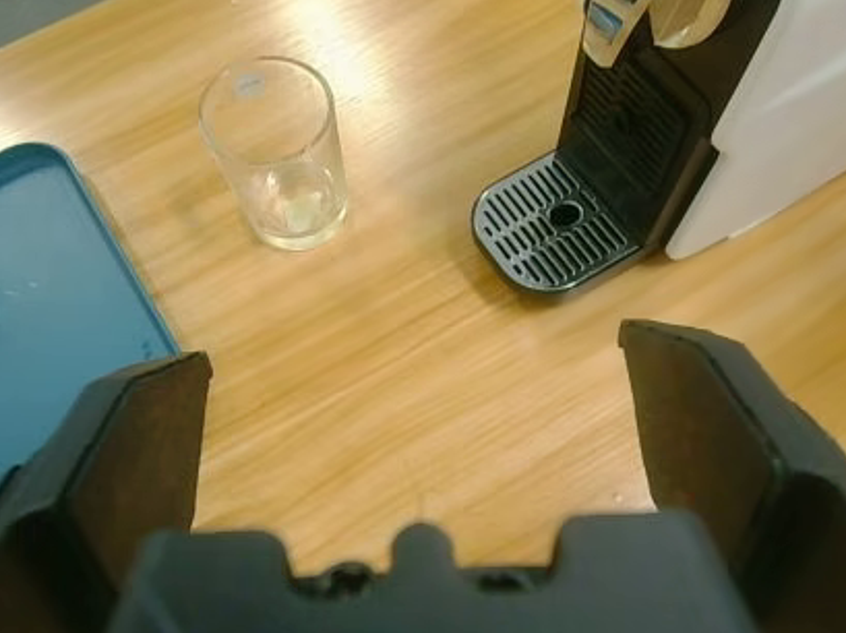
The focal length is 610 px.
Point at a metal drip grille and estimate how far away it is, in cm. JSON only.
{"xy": [542, 224], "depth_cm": 35.9}
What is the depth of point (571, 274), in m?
0.35
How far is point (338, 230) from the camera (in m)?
0.39
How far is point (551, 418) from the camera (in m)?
0.34
